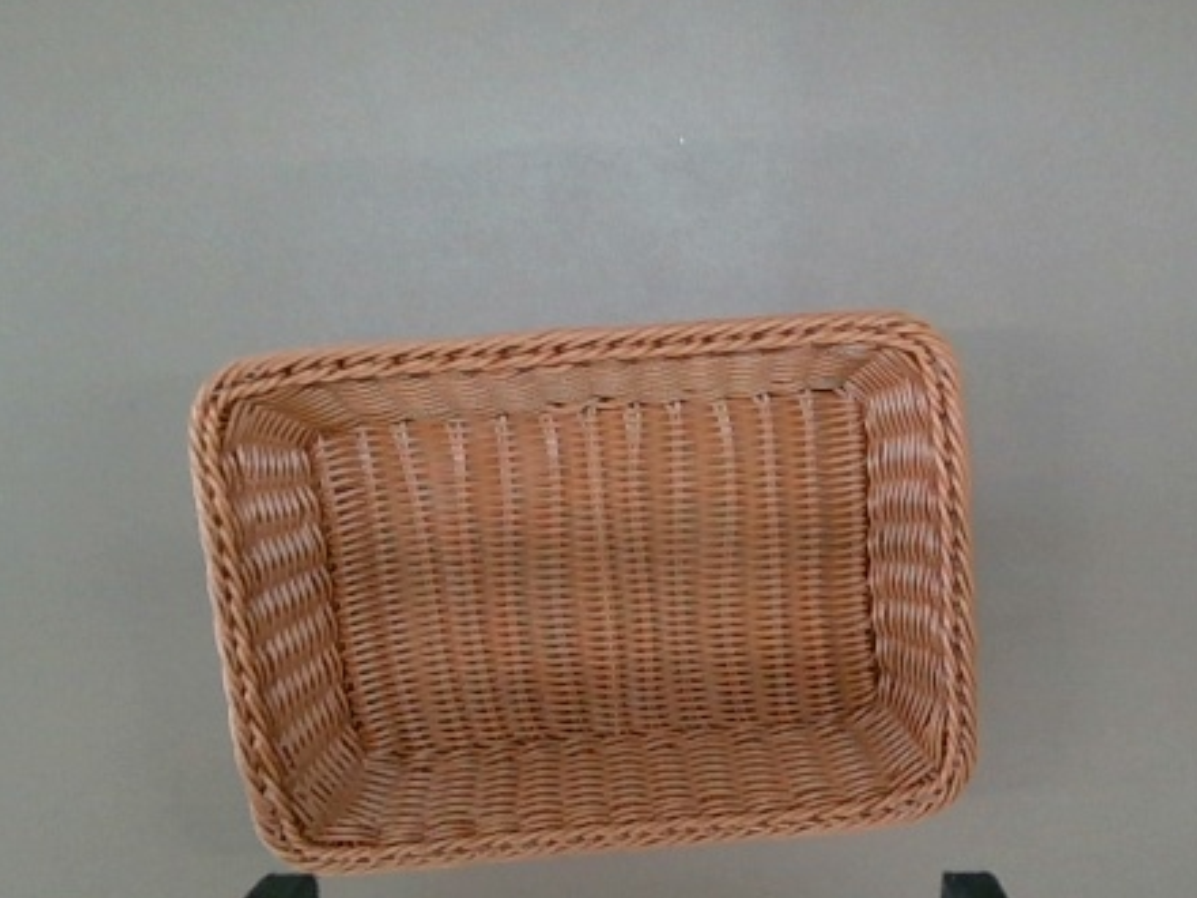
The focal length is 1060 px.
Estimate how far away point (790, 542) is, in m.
0.537
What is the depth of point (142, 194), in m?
0.496
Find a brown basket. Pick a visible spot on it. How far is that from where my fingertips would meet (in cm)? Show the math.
Where the fingertips would meet: pixel (633, 897), depth: about 16.4 cm
Brown basket: pixel (591, 589), depth: about 53.5 cm
Ahead = object depth - fingertip depth = 53.5 - 16.4 = 37.1 cm
Right of the fingertips: about -4.4 cm
Down from the fingertips: about -1.7 cm
Straight-line distance = sqrt(ahead^2 + right^2 + down^2) = sqrt(37.1^2 + (-4.4)^2 + (-1.7)^2) = 37.4 cm
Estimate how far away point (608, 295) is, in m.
0.516
